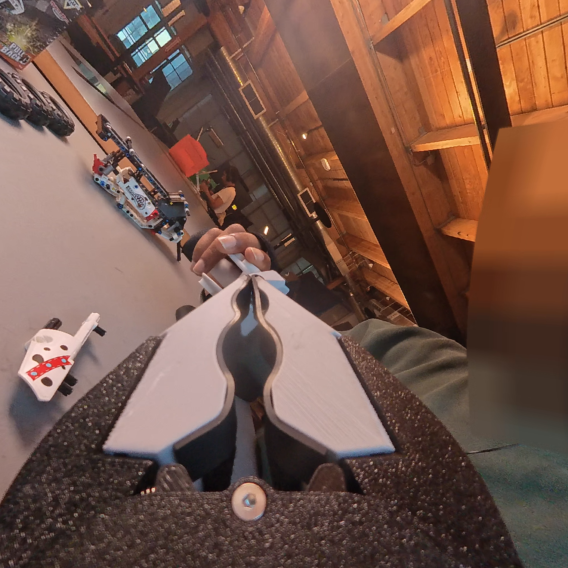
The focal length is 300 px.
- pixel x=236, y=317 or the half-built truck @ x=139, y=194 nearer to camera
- Pixel x=236, y=317.
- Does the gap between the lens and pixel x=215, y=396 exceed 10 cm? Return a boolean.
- False
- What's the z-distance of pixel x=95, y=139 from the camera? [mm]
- About 597 mm.
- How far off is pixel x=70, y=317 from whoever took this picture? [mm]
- About 209 mm.
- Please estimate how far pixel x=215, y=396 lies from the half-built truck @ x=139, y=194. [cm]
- About 47.6 cm.
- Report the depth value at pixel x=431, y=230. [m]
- About 4.652 m.
